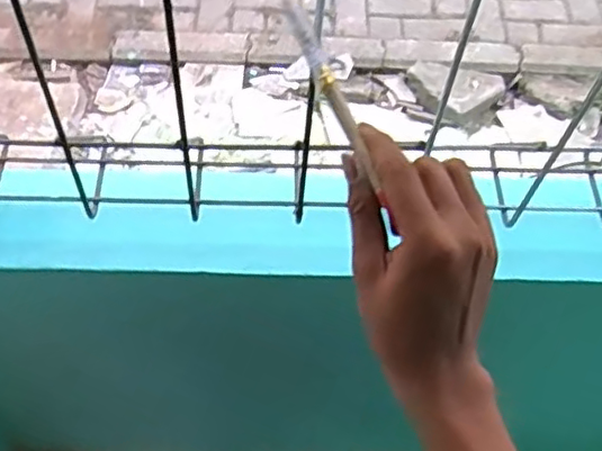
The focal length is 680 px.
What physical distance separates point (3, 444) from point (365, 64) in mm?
1460

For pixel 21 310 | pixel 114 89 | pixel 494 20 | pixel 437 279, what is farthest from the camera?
pixel 494 20

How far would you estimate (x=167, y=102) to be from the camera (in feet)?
6.45

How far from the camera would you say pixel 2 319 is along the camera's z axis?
3.172ft

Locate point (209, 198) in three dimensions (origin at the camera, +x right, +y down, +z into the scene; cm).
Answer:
(-9.0, -2.7, 67.0)

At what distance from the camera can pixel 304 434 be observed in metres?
1.18

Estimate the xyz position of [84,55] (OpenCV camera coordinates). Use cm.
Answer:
(-64.5, -50.7, 201.8)

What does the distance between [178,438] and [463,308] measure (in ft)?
2.97

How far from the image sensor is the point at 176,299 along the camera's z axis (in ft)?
3.60

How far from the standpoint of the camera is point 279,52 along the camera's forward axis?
2.07 meters

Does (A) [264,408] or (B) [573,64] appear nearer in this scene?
(A) [264,408]

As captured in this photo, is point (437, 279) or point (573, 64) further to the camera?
point (573, 64)

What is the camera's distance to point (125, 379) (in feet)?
3.62

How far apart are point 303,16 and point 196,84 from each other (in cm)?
42.0

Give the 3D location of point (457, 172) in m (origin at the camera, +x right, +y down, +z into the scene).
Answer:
(0.087, -0.030, 0.382)

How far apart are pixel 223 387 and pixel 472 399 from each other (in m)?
0.84

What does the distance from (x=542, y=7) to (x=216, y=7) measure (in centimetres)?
106.0

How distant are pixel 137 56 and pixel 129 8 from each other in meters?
0.18

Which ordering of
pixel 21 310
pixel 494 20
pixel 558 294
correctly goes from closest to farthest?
pixel 21 310, pixel 558 294, pixel 494 20

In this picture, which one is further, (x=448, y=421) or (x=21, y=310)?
(x=21, y=310)

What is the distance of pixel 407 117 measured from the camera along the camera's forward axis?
6.596 ft

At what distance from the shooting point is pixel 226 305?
1.13 metres

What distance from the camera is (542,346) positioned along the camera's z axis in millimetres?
1335
